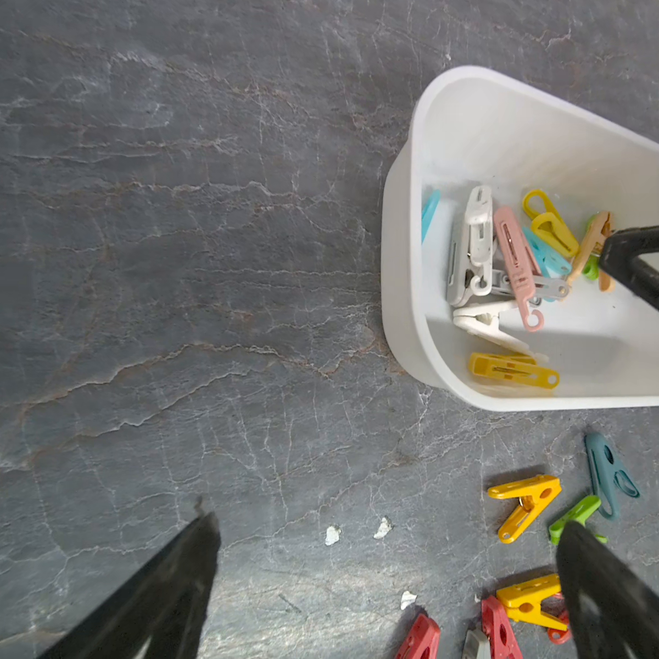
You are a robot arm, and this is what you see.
In its own camera frame, must the tool tip rise or drop to point straight at the white storage box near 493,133?
up
What's the horizontal offset of the teal clothespin near 603,461 from the tool tip in this view? (Unit: metres) Leave out the unit. Count left as positive.
-0.160
How far does the TCP still need to travel forward to reach the level of the red clothespin near 424,635? (Unit: metres) Leave out the unit.
0.045
how far in front of the tool tip is the white storage box, along the approach
(Unit: metres) Leave out the unit.
0.190
Which side would I find the red clothespin near 424,635 on relative to my fingers, left or right?
right
